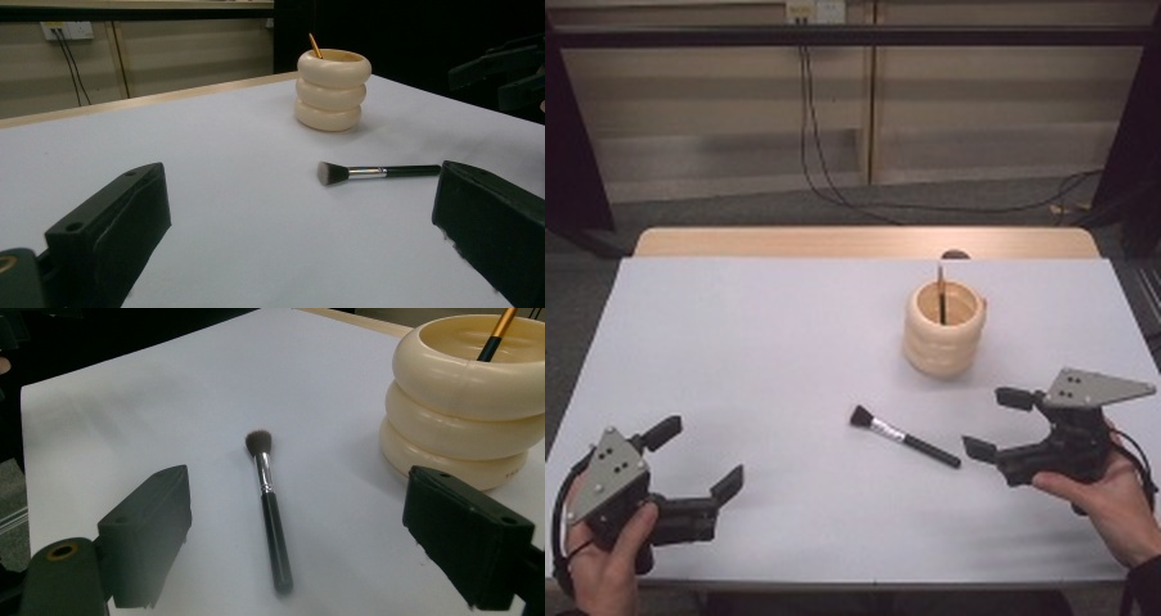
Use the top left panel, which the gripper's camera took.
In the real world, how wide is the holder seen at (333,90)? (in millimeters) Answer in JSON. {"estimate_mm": 98}
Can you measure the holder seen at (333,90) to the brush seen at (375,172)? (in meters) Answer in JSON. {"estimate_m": 0.126}
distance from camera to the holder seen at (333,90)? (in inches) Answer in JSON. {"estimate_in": 14.4}
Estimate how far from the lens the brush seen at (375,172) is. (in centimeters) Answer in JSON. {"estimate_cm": 30.3}
